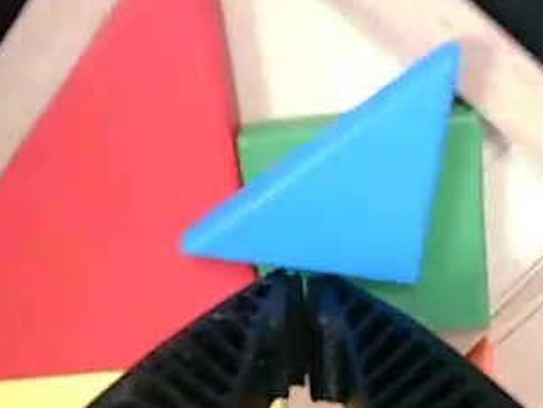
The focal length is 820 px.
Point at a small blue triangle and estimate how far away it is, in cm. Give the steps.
Position in the image: (341, 208)
Opposite edges: (314, 139), (415, 280)
Size in the image = √((415 - 314)² + (280 - 139)²) = 173 px
True size ≈ 2.7 cm
Depth = focal length × true size / size in the image = 820 × 2.7 / 173 = 12.8 cm
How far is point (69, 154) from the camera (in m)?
0.124
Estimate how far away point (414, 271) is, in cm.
12.4
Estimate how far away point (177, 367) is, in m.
0.105
